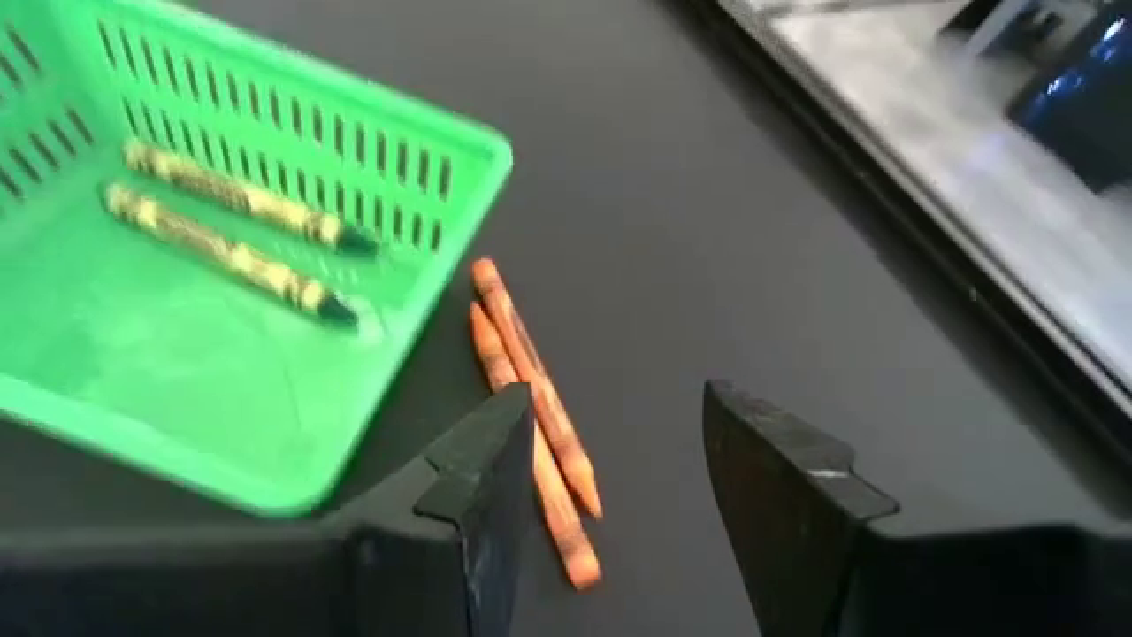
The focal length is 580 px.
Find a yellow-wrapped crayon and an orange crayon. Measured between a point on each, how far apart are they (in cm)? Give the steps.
Yellow-wrapped crayon: pixel (135, 209), depth ≈ 18.2 cm
Orange crayon: pixel (559, 432), depth ≈ 17.9 cm
Offset across the image ≈ 15.3 cm
Depth offset = 18.2 - 17.9 = 0.3 cm
Straight-line distance = √(offset across the image² + depth offset²) = √(15.3² + 0.3²) = 15.3 cm
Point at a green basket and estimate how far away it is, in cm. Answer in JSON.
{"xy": [167, 368], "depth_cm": 16.6}
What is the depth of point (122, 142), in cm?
19.8
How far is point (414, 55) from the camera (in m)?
0.27
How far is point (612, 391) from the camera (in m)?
0.20
